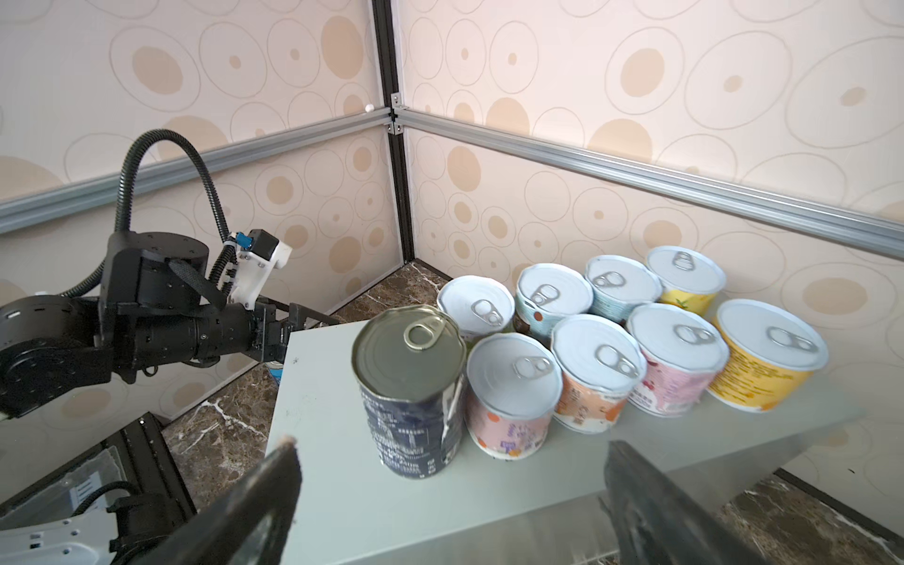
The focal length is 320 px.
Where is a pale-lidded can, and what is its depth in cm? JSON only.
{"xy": [682, 344], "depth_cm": 26.8}
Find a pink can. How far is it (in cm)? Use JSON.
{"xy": [513, 369], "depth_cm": 25.2}
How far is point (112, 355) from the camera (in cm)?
28.4
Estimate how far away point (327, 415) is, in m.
0.286
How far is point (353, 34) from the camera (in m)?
0.689
